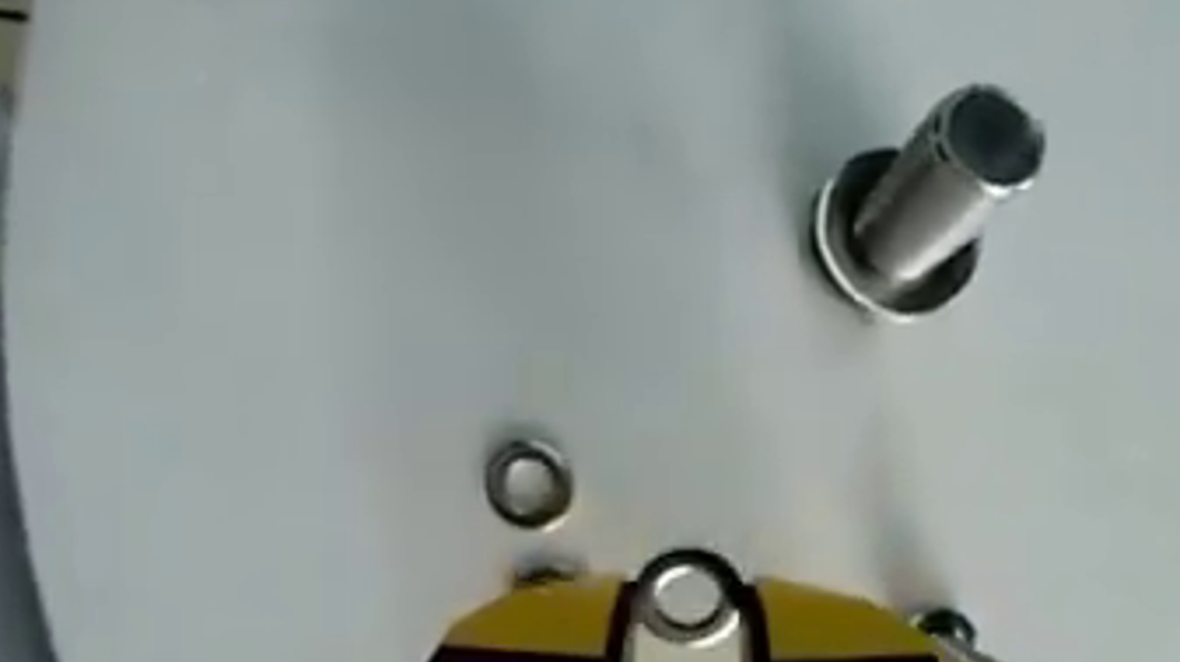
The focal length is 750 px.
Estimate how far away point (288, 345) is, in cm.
16.2
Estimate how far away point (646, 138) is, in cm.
17.3
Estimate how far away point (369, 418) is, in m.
0.158
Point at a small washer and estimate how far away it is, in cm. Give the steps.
Position in the image: (526, 474)
Edge pixels: (495, 450), (562, 516)
Apparent span = √((562 − 495)² + (516 − 450)²) = 94 px
True span ≈ 2.0 cm
Distance = focal length × true span ÷ apparent span = 750 × 2.0 ÷ 94 = 16.0 cm
